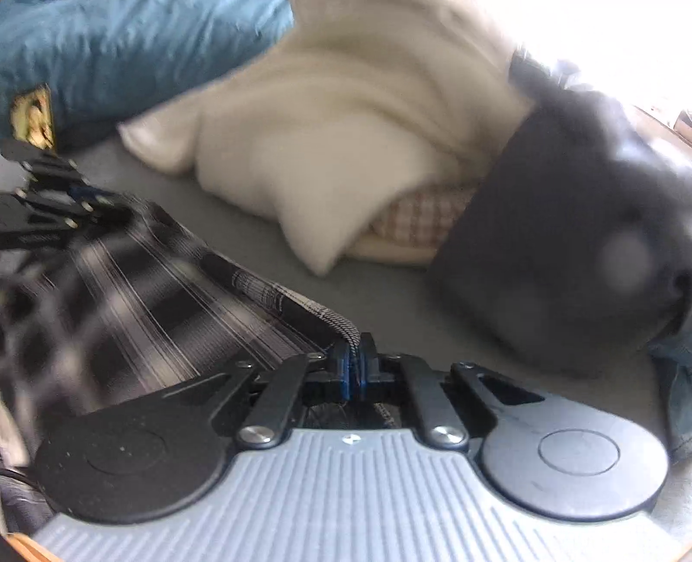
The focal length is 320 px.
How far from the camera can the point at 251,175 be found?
9.15 inches

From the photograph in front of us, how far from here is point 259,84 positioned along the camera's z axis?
0.25 metres

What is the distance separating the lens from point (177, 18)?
1.210ft

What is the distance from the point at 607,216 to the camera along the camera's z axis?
12.5 centimetres

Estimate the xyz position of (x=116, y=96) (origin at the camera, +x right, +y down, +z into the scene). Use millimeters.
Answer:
(-379, -277, 362)

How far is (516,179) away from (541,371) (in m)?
0.12

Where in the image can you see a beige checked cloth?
[424,212]

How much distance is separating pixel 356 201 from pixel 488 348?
0.417 ft

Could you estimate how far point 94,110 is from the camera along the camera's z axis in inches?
13.85

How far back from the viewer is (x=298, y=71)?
25.0cm

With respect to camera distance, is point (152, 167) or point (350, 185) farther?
point (152, 167)

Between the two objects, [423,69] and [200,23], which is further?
[200,23]

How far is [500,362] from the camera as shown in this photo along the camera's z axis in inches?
7.01

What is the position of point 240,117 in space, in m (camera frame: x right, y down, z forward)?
(-0.093, -0.129, 0.244)

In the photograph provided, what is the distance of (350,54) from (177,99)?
375 mm

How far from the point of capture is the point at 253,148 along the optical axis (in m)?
0.23

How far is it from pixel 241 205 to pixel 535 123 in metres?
0.22

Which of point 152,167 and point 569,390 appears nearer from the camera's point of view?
point 569,390
